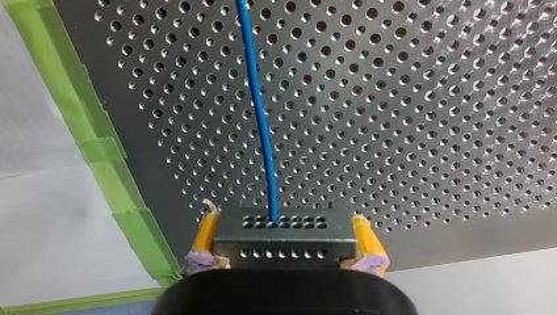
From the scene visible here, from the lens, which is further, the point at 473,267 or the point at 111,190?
the point at 473,267

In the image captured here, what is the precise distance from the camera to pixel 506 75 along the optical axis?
333 millimetres

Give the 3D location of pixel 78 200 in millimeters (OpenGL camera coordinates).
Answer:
(-218, -34, -429)

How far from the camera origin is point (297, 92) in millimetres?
352

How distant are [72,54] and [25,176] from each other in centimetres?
16.2

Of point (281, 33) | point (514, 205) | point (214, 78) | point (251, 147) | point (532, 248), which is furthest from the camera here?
point (532, 248)

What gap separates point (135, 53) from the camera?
33.2cm

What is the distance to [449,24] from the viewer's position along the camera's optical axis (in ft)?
1.022

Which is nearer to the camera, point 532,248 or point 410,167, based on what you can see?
point 410,167

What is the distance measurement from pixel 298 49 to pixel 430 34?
0.105 meters

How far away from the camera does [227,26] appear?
0.318 metres

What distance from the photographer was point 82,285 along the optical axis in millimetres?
513

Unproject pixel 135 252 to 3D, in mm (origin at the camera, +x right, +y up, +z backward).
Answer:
(-171, -100, -470)

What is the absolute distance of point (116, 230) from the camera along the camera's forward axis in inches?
17.76

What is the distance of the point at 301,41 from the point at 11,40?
0.799 feet

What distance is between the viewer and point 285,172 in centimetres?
39.6

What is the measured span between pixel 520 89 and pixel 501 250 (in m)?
0.197

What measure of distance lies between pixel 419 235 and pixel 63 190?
0.389m

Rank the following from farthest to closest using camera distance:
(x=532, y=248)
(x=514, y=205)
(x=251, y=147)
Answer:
(x=532, y=248) → (x=514, y=205) → (x=251, y=147)

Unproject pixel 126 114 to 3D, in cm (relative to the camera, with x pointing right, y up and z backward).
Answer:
(-14.1, 5.0, -36.6)

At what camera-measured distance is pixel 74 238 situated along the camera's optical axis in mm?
463

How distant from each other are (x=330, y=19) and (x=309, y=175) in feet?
0.503

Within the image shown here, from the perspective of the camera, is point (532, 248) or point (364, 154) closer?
point (364, 154)
